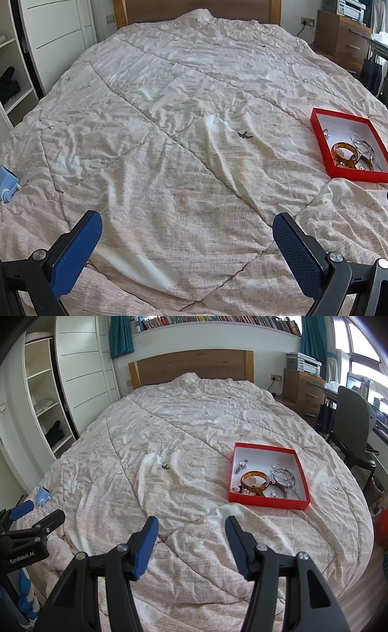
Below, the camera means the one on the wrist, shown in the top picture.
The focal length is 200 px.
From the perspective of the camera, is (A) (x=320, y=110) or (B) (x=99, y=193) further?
(A) (x=320, y=110)

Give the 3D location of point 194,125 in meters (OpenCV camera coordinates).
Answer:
(0.002, -0.076, 0.453)

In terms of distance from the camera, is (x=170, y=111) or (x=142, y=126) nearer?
(x=142, y=126)

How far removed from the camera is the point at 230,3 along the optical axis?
1.393 meters

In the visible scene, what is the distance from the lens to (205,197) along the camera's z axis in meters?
0.330

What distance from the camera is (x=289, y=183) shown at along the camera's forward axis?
33.1 centimetres

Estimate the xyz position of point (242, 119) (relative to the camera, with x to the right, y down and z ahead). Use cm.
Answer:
(11.3, -8.9, 45.7)

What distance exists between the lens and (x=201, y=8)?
4.722 ft

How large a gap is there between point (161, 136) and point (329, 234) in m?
0.373

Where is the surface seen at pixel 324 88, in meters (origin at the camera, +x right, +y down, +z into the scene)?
(0.505, -0.263, 0.616)

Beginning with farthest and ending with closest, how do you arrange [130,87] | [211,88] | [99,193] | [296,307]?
[130,87] > [211,88] > [99,193] > [296,307]

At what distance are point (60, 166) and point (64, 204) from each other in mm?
107

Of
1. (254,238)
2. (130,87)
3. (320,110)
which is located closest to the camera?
(254,238)

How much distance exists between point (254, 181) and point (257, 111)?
22.0 cm

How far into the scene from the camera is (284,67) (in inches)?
29.49

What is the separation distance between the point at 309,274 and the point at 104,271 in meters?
0.274

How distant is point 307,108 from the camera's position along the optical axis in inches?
19.78

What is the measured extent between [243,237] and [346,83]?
0.821 metres

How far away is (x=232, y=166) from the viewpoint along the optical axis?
14.45 inches

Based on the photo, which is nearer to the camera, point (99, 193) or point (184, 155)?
point (99, 193)

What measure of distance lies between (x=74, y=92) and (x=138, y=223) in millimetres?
663

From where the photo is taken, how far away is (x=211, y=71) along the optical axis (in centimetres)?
69.3

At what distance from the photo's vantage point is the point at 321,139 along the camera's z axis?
15.33 inches
